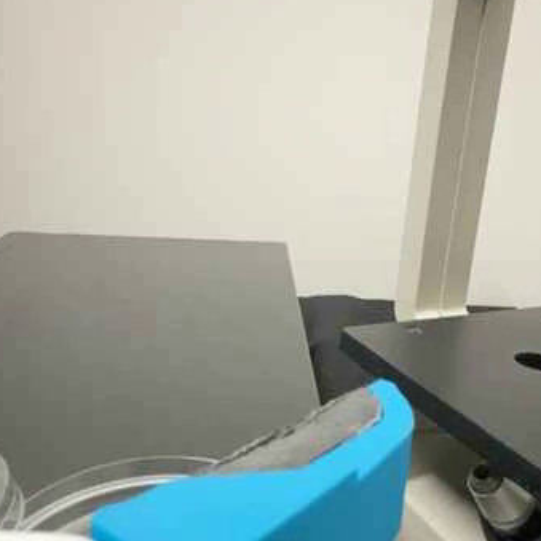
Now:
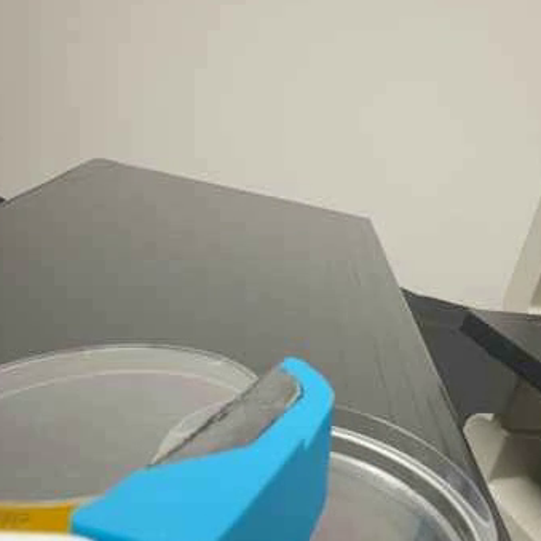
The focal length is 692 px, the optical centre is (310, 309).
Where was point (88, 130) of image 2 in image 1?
[18, 194]
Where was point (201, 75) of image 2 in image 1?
[118, 123]
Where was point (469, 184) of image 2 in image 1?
[397, 182]
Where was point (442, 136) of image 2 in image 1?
[362, 141]
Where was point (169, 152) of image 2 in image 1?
[102, 202]
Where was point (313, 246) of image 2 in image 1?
[218, 282]
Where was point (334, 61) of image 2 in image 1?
[244, 88]
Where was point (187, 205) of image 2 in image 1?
[94, 262]
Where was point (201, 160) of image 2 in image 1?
[134, 204]
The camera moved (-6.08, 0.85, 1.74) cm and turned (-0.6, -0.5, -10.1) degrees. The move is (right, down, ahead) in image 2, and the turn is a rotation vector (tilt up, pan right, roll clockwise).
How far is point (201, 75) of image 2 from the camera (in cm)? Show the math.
Same point in image 1: (118, 123)
Lens distortion: small
Corrected for the turn = (118, 123) rotated by (0.6, 0.5, 10.1) degrees = (160, 85)
Disparity in x = 160 − 201 = -41 px
Pixels from centre = 160 − 310 = -150 px
Depth = (focal length × move right − pixels from centre × move ahead) ÷ disparity = (692 × (-6.08) − (-150) × 1.74) ÷ (-41) = (-4207.36 − (-261)) ÷ (-41) = -3946.36 ÷ (-41) = 96.3 cm
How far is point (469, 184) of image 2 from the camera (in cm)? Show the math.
Same point in image 1: (397, 182)
Lens distortion: small
Corrected for the turn = (397, 182) rotated by (0.6, 0.5, 10.1) degrees = (425, 192)
Disparity in x = 425 − 469 = -44 px
Pixels from centre = 425 − 310 = 115 px
Depth = (focal length × move right − pixels from centre × move ahead) ÷ disparity = (692 × (-6.08) − 115 × 1.74) ÷ (-44) = (-4207.36 − 200.1) ÷ (-44) = -4407.46 ÷ (-44) = 100.2 cm
